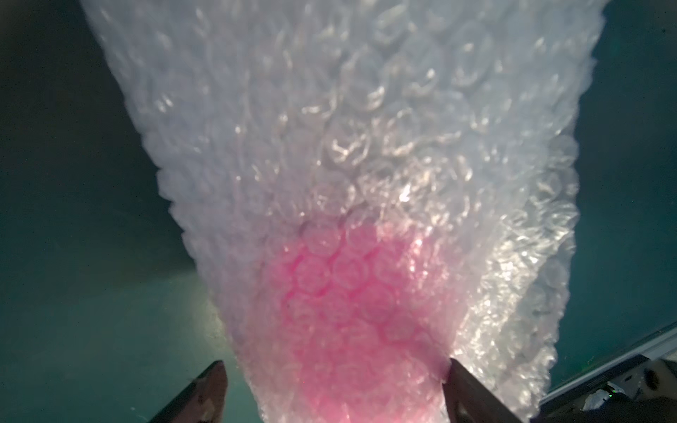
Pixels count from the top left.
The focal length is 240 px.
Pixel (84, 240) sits 11.2 centimeters from the camera.
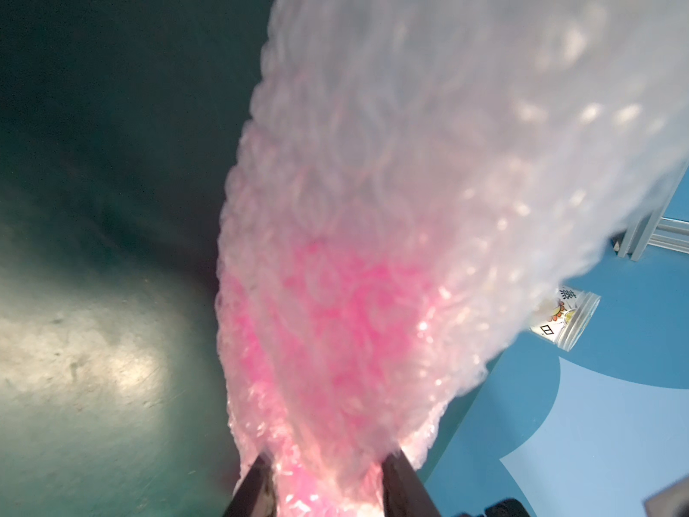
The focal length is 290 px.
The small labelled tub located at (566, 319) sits 37.2 centimeters from the camera.
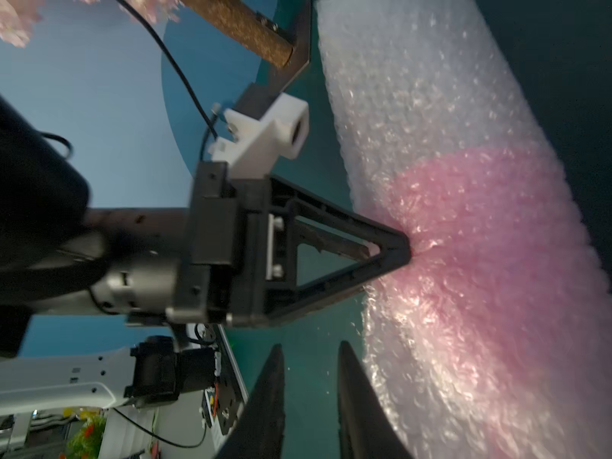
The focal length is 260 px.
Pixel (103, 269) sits 12.3 centimeters from the camera.
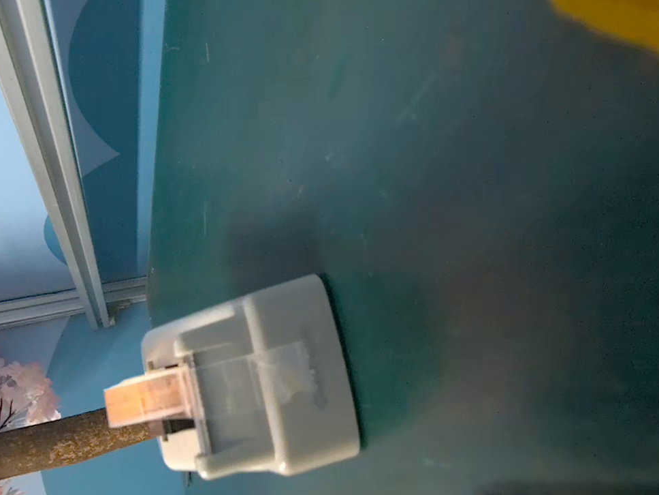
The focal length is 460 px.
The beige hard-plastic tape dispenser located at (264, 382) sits 11.6 centimeters from the camera.
